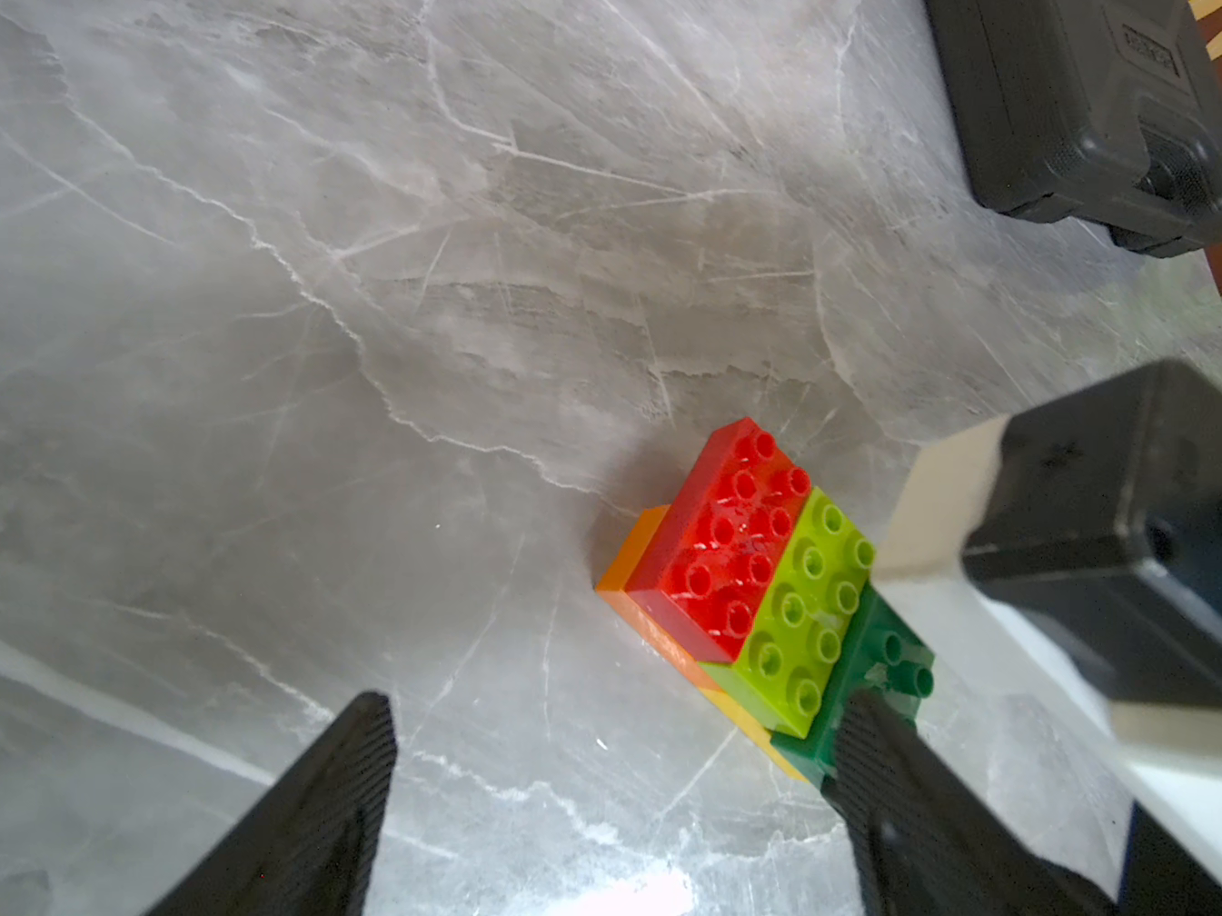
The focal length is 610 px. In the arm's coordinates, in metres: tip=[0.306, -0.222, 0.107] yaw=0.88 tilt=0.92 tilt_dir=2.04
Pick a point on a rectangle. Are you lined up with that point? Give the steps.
Rectangle: pixel (748, 571)
Going straight down, the gripper lands at: (461, 680)
Offset right in the picture ≈ 0.070 m
Offset up in the picture ≈ 0.027 m
Picture right, in the arm's axes = (cos(yaw), sin(yaw)) = (cos(0.88), sin(0.88)) = (0.637, 0.771)
Picture up, in the arm's axes = (-sin(yaw), cos(yaw)) = (-0.771, 0.637)
Move = offset right × picture right + offset up × picture up = 0.070 × (0.637, 0.771) + 0.027 × (-0.771, 0.637) = (0.024, 0.071) m
Goal = tip + move = (0.306, -0.222) + (0.024, 0.071) = (0.330, -0.151) m
Distance to move = √(0.024² + 0.071²) = 0.075 m
Lined up (within 0.02 m)? 0.075 ≥ 0.02, so no
